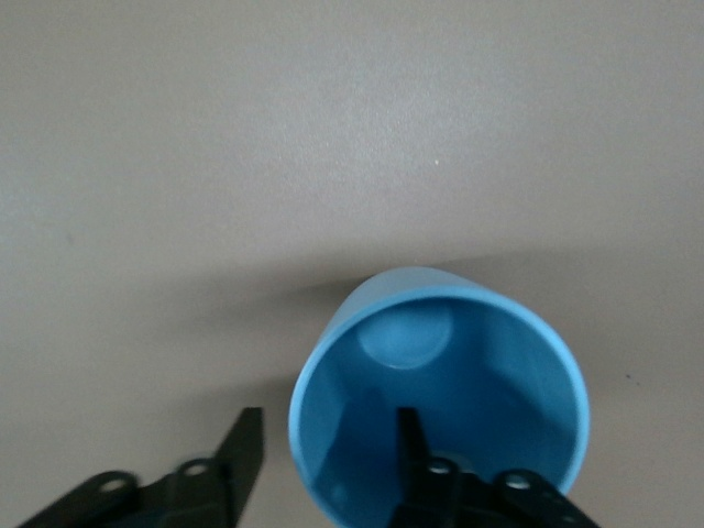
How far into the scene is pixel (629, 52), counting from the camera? Roughly 7.2 inches.
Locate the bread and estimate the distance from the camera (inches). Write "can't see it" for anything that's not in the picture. can't see it
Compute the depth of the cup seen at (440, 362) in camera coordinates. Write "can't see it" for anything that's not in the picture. Roughly 7.8 inches.
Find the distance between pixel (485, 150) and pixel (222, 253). Roughly 5.1 inches.
